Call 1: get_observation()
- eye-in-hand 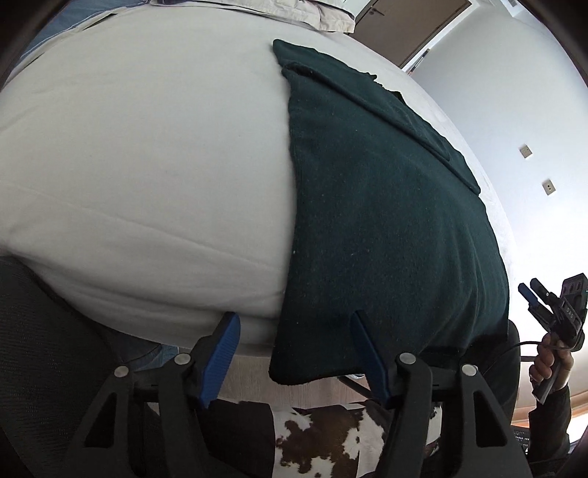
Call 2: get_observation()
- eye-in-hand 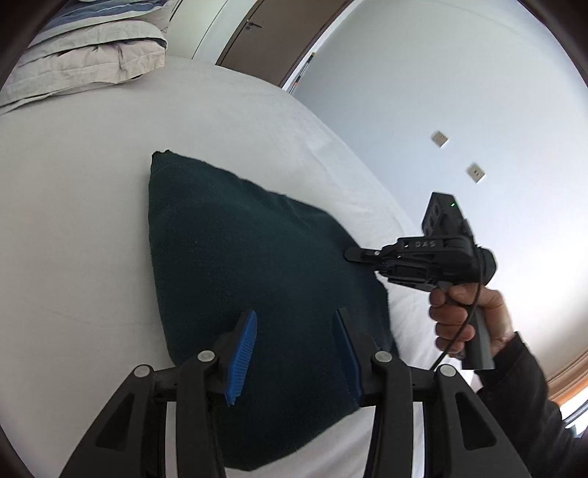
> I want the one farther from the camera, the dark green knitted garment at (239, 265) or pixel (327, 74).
pixel (327, 74)
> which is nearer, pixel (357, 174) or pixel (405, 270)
pixel (405, 270)
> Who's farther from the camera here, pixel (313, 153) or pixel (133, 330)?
pixel (313, 153)
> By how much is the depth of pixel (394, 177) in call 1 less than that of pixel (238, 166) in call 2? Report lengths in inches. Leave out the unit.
5.9
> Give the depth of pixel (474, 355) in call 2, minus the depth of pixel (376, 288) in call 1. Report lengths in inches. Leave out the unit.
1.1
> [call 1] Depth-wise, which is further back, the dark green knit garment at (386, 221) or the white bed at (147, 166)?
dark green knit garment
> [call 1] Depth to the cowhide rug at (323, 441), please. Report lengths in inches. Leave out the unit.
5.2
